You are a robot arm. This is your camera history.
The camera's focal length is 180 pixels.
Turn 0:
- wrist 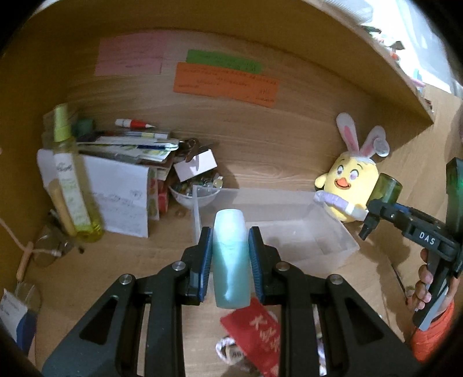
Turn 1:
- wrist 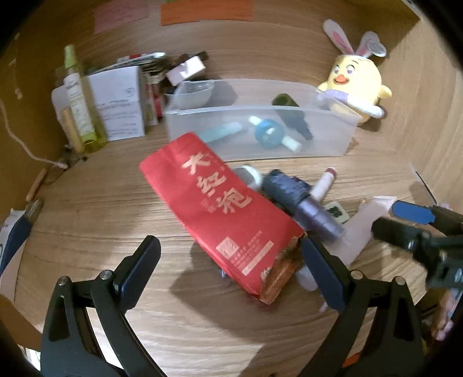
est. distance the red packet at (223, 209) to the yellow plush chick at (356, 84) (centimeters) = 39
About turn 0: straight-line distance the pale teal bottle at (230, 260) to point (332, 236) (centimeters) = 28
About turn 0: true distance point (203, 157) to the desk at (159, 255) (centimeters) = 18
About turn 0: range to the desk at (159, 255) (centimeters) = 25
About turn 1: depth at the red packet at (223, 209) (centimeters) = 12
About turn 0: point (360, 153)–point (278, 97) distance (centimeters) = 26
